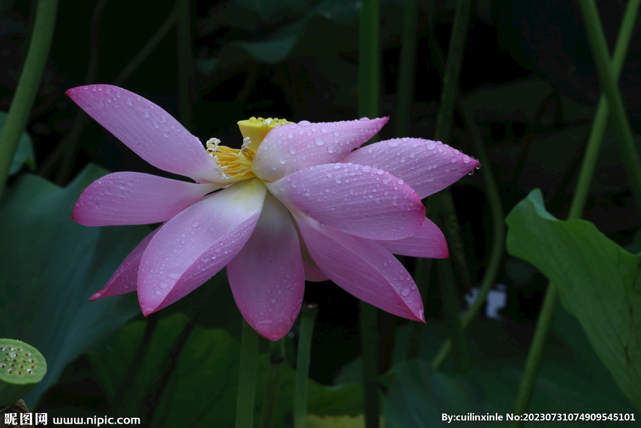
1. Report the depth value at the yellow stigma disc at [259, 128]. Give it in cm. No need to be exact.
Estimated at 40 cm.
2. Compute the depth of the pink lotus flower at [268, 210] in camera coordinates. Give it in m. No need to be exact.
The pink lotus flower at [268, 210] sits about 0.38 m away.
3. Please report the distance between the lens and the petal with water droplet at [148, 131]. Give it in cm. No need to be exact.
Roughly 37 cm.
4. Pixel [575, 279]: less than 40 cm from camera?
No
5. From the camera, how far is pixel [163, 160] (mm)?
It's roughly 379 mm from the lens.
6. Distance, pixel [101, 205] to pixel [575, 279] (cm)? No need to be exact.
Close to 41 cm.
